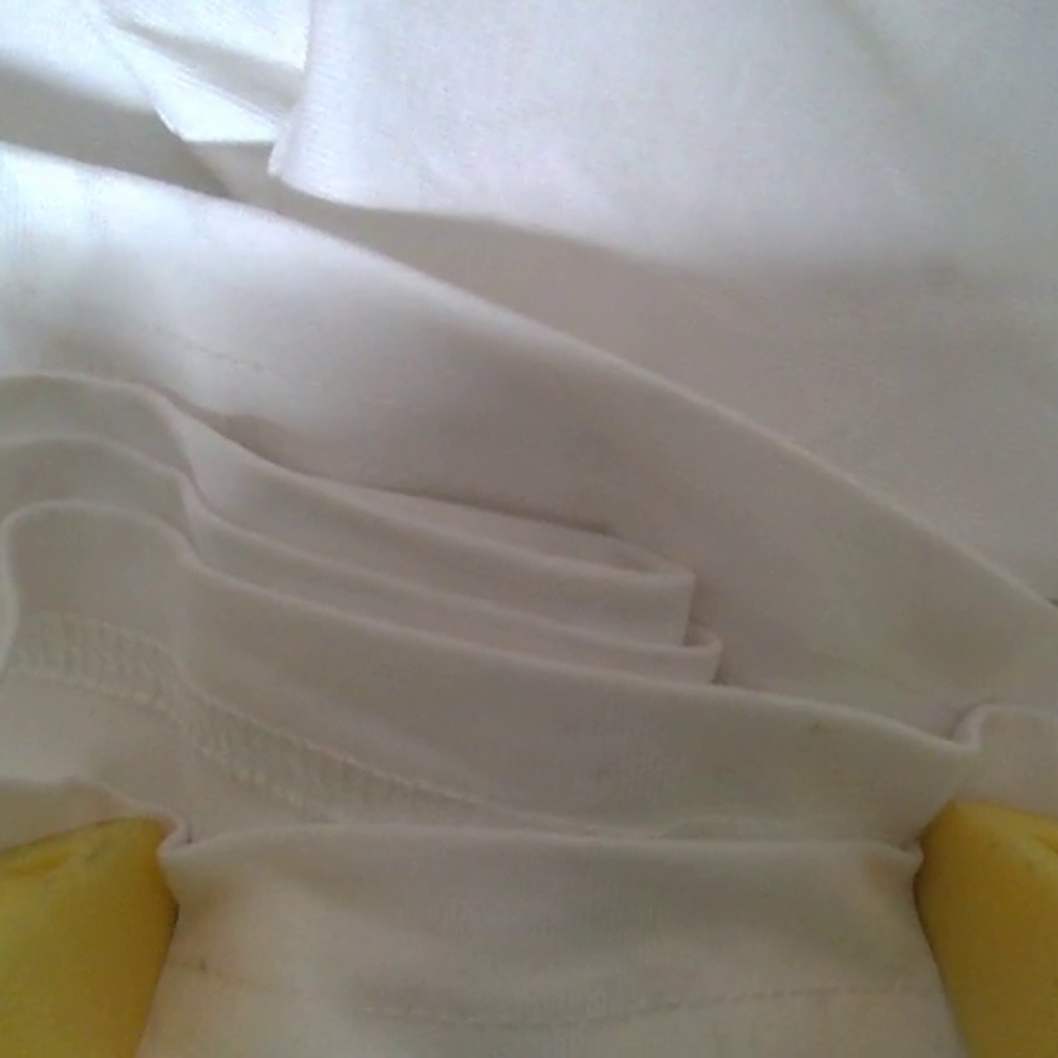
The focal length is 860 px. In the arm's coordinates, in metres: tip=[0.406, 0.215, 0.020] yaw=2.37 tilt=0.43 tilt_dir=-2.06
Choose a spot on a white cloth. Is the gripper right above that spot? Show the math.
White cloth: at (538, 699)
Where the gripper would land: (548, 856)
Offset right in the picture ≈ 0.000 m
Offset up in the picture ≈ 0.018 m
Picture right, in the arm's axes = (cos(yaw), sin(yaw)) = (cos(2.37), sin(2.37)) = (-0.717, 0.697)
Picture up, in the arm's axes = (-sin(yaw), cos(yaw)) = (-0.697, -0.717)
Move = offset right * picture right + offset up * picture up = 0.000 * (-0.717, 0.697) + 0.018 * (-0.697, -0.717) = (-0.013, -0.013) m
Target = tip + move = (0.406, 0.215) + (-0.013, -0.013) = (0.393, 0.202) m
Distance to move = sqrt((-0.013)^2 + (-0.013)^2) = 0.018 m
Lined up (within 0.02 m)? 0.018 < 0.02, so yes
